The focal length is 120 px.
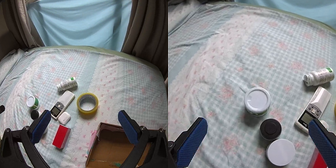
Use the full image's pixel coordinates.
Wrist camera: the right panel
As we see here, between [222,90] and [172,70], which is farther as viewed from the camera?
[172,70]

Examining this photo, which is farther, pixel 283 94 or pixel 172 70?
pixel 172 70

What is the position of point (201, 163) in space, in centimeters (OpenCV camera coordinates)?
(-14.5, 22.2, 26.0)

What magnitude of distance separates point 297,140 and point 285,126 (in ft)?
0.180

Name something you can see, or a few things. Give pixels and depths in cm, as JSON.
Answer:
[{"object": "white round lid", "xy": [280, 152], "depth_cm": 24.4}, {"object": "white remote", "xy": [312, 109], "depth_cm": 31.6}, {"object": "blue checked sheet", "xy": [229, 47], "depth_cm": 46.9}, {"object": "black-lidded jar", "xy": [270, 128], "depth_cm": 27.1}, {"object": "red box", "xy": [316, 166], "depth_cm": 21.6}, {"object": "white-lidded green jar", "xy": [257, 101], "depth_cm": 30.3}]

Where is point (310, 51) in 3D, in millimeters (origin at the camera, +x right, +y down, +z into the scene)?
(239, -134, 442)

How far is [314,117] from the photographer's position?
0.996 feet

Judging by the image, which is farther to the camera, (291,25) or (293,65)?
(291,25)

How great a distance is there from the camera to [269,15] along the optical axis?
573mm

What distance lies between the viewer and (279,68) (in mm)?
406

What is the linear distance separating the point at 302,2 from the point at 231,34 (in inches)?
24.77

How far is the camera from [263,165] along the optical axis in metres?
0.261

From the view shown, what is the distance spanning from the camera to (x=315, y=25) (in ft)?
1.694

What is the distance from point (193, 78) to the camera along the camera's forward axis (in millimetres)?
402

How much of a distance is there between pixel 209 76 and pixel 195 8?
2.024 feet

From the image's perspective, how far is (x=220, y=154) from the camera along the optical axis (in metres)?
0.277

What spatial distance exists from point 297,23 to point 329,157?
0.622 metres

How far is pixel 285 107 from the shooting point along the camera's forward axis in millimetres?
340
